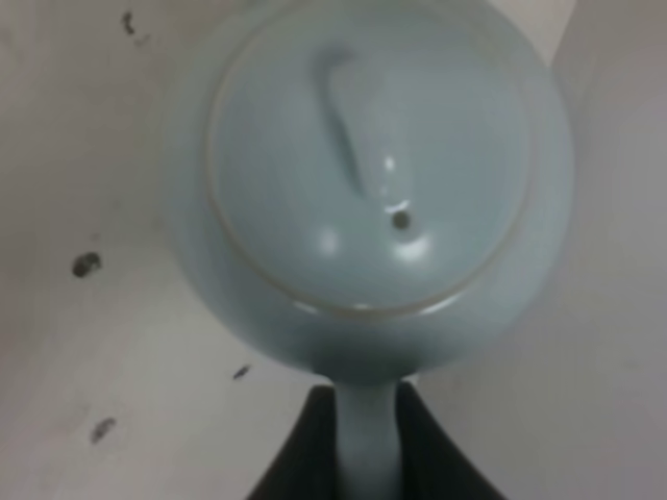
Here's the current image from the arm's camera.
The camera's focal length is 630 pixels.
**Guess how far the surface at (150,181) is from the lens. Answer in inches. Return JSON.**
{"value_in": 8.4}

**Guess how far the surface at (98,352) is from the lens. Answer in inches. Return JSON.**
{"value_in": 9.2}

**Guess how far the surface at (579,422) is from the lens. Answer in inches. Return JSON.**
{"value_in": 17.2}

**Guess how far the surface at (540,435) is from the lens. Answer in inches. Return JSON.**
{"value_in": 17.9}

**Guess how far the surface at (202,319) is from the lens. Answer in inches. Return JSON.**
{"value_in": 10.5}

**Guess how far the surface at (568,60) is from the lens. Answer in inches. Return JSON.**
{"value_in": 15.7}

